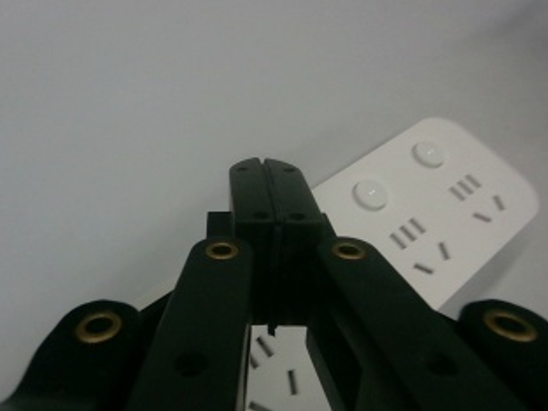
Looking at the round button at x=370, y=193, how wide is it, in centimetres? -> Approximately 1.4 centimetres.
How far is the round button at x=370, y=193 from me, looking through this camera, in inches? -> Approximately 6.5 inches.
